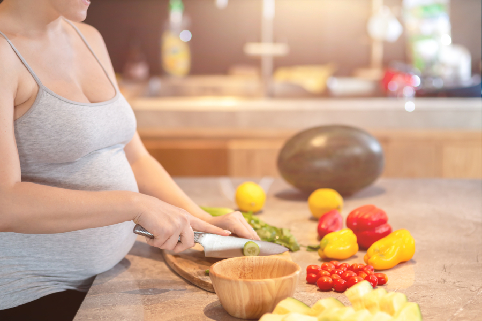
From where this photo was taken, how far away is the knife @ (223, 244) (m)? 1.387 m
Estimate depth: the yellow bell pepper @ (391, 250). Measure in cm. 143.2 cm
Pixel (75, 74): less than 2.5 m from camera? yes
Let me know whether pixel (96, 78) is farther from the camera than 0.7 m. yes
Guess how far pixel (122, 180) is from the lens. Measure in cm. 147.5 cm
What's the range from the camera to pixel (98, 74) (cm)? 151.2 cm
